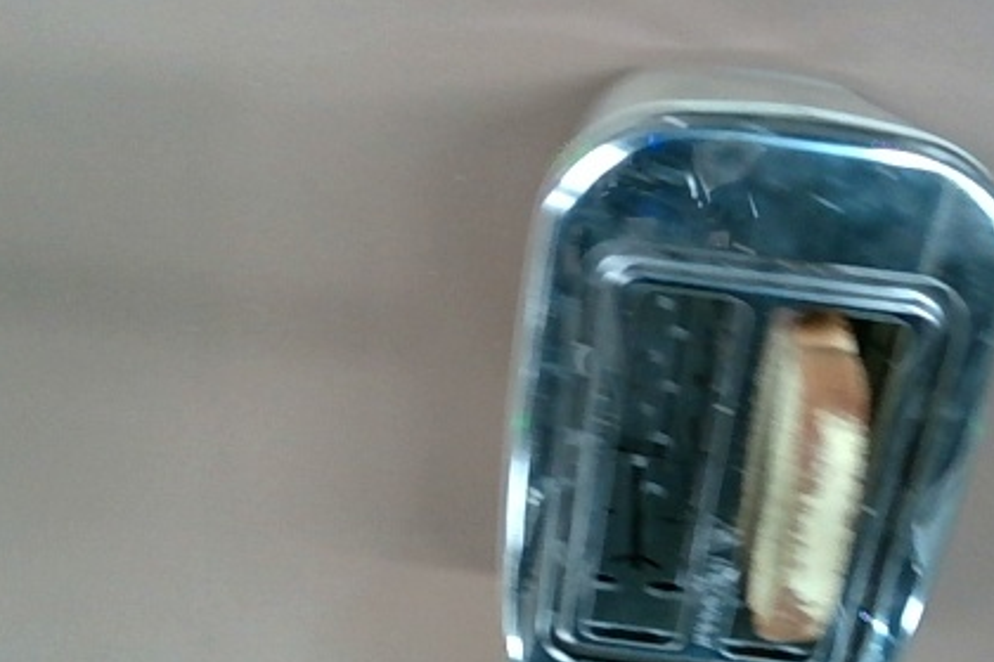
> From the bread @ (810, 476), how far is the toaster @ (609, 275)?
Approximately 3.4 in.
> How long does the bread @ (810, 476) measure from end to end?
Approximately 4.4 in.
